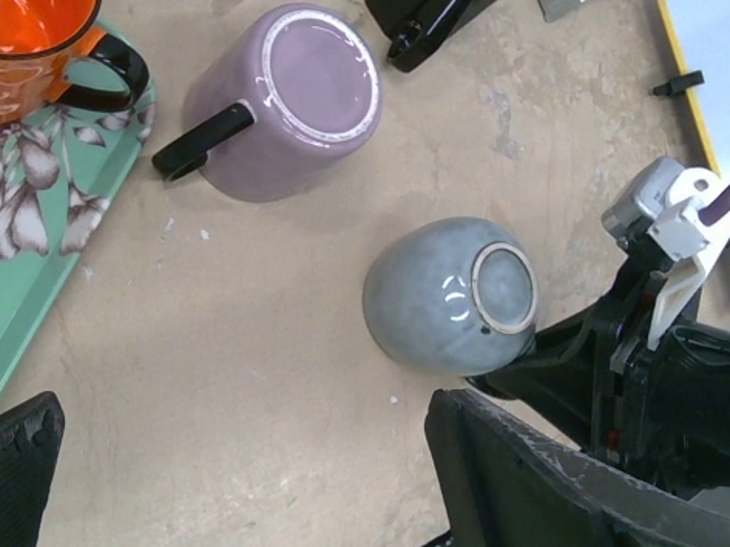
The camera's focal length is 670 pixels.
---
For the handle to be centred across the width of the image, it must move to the right.
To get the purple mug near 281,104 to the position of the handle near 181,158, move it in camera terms 5 centimetres left, 2 centimetres down and 2 centimetres forward.
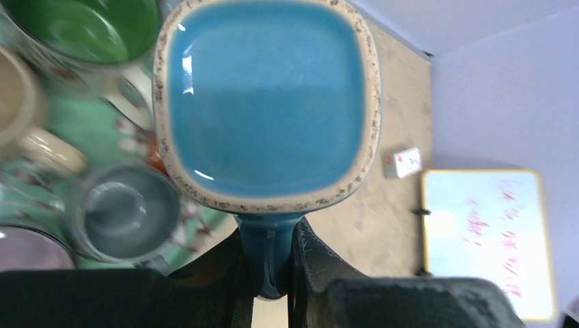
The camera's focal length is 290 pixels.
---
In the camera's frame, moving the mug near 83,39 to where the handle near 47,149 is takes 1 centimetre left, 9 centimetres down and 2 centimetres back.
